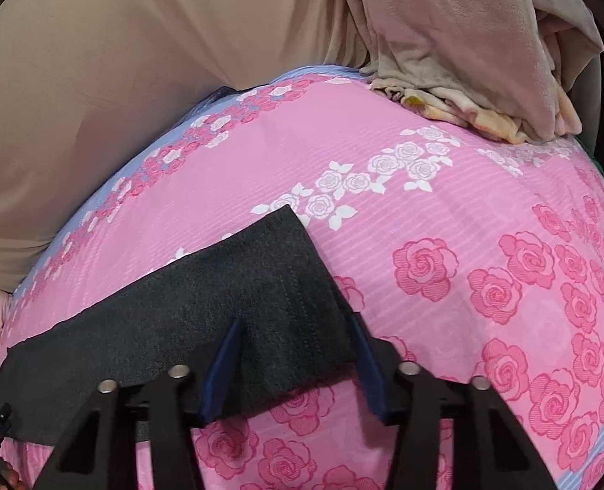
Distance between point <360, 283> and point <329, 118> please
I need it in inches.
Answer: 7.6 inches
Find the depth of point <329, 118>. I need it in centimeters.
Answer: 24.7 centimeters
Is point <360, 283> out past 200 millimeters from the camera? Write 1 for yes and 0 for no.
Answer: 0
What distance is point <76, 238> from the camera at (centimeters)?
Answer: 33.7 centimeters
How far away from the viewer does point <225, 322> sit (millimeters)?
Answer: 134 millimeters
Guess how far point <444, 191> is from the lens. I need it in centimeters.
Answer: 14.6 centimeters
